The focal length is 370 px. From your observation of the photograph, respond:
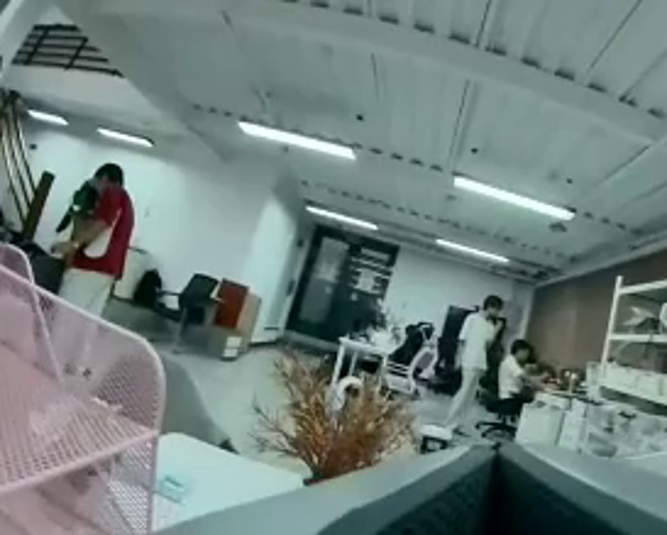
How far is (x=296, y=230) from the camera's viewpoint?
569.2 cm

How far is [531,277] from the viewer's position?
189.41 inches

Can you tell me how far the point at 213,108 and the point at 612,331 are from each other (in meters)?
5.12

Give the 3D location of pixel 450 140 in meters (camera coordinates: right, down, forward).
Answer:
(1.068, -1.261, 3.396)

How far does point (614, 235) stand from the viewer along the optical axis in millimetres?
3577

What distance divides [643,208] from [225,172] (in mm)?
5356

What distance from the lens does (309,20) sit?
2355 mm

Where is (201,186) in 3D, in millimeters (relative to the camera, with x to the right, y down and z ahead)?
(-1875, -1100, 5477)

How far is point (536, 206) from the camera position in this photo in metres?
3.01

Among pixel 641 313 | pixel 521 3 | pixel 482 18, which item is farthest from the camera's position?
pixel 641 313

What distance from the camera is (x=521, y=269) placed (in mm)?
4679

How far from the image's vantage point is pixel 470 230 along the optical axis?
4.87 metres

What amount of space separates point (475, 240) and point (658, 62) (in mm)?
3489

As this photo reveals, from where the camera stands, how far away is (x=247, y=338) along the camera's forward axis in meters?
5.74

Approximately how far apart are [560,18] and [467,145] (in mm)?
1810

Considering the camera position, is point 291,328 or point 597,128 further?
point 291,328

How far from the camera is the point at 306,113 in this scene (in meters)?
4.00

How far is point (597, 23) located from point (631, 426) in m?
2.64

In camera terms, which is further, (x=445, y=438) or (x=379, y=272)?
(x=379, y=272)

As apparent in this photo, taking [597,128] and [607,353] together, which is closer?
[597,128]

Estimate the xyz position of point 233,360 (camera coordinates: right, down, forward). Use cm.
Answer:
(-139.2, 123.1, 528.3)

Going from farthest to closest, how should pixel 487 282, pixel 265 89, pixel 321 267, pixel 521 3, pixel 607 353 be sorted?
pixel 321 267 > pixel 487 282 > pixel 265 89 > pixel 607 353 > pixel 521 3

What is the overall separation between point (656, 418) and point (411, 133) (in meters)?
3.31
